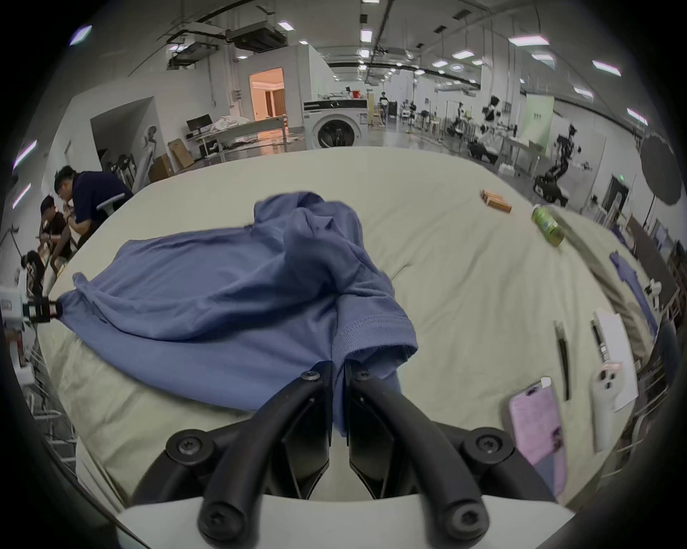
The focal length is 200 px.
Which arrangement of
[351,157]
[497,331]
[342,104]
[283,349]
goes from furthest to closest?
1. [342,104]
2. [351,157]
3. [497,331]
4. [283,349]

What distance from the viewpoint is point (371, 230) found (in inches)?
12.83

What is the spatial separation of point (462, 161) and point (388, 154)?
37.9 cm

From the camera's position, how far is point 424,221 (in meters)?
0.349

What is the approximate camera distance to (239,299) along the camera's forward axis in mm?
171

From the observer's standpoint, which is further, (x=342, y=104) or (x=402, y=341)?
(x=342, y=104)

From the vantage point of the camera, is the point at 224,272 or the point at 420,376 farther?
the point at 224,272

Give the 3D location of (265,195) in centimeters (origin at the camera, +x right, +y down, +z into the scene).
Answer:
(-19.0, -19.3, 44.6)

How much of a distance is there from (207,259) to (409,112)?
7816mm

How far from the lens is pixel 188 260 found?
238 millimetres

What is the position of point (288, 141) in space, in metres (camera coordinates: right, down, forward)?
(-1.351, -3.302, 4.187)

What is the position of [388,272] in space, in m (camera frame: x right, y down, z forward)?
(0.058, -0.003, 0.261)

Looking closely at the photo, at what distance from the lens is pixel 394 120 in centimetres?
549.0

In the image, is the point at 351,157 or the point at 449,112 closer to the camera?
the point at 351,157

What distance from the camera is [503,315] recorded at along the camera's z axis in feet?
0.681

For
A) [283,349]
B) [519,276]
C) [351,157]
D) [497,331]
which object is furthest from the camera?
[351,157]

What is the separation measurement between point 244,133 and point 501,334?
2.304 m

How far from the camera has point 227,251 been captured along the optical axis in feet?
0.797

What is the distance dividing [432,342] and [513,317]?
0.430 feet

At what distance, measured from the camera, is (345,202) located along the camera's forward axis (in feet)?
1.313

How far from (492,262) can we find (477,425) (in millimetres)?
246

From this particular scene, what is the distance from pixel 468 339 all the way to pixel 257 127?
7.189 feet

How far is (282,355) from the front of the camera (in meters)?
0.146
